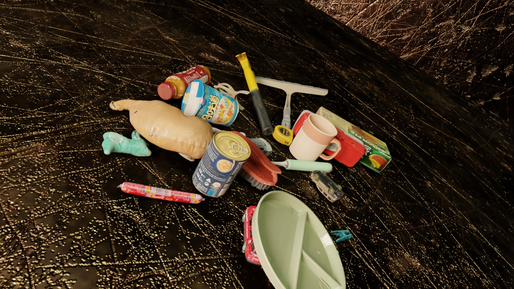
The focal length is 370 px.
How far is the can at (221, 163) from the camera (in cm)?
70.1
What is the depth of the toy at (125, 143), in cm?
69.1
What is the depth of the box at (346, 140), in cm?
102.5
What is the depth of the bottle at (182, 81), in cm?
92.0
